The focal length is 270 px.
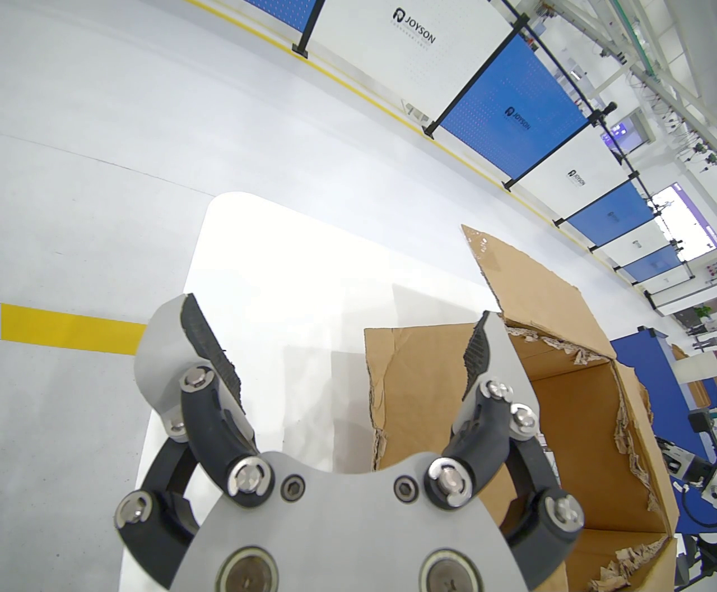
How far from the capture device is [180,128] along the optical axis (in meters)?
1.159

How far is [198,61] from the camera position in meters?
1.405

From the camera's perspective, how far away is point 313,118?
1.737 meters

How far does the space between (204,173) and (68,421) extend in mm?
997

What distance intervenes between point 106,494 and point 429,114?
3.363m

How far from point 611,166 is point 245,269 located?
14.785 feet

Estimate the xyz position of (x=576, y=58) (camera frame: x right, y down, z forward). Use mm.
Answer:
(2068, -2204, 2155)

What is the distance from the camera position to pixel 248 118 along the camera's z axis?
55.77 inches

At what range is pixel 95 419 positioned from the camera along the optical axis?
0.654m

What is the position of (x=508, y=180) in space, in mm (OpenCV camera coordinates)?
(1994, -1503, 3248)

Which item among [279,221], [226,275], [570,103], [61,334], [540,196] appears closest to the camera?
[226,275]

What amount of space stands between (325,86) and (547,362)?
96.24 inches

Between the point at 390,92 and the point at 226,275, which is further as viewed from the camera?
the point at 390,92

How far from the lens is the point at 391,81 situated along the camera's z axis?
91.44 inches

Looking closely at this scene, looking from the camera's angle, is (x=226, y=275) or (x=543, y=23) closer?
(x=226, y=275)

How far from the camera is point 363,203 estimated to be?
1.625m

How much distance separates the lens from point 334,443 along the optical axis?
27.1cm

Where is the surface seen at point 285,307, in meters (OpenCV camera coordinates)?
(-0.072, 0.007, 0.308)

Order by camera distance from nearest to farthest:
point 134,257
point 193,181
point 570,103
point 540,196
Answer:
point 134,257 → point 193,181 → point 570,103 → point 540,196

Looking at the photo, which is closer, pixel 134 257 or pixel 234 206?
pixel 234 206

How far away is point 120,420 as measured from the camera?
0.680 m

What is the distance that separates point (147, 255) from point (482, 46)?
297.2 cm

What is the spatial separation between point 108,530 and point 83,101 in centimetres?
149.3
